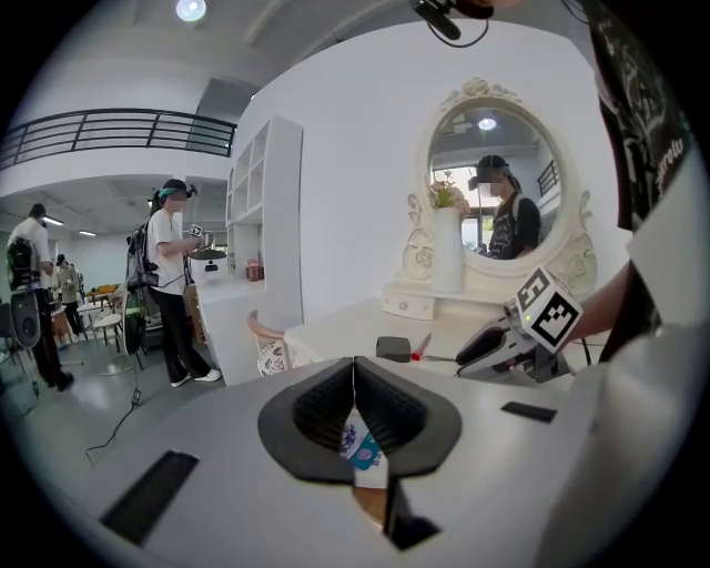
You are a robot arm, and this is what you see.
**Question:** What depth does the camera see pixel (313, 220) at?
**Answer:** From the lens, pixel (313, 220) is about 95.8 centimeters away.

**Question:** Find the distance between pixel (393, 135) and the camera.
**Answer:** Pixel (393, 135) sits 57.5 centimeters from the camera.

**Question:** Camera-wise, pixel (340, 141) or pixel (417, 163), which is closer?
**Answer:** Of pixel (340, 141) and pixel (417, 163), the lower depth value goes to pixel (417, 163).

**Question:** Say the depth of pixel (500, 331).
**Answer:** Measured from the camera, pixel (500, 331) is 20.7 centimeters away.

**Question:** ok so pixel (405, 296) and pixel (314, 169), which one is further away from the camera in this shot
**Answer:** Comparing pixel (405, 296) with pixel (314, 169), the object at greater depth is pixel (314, 169).

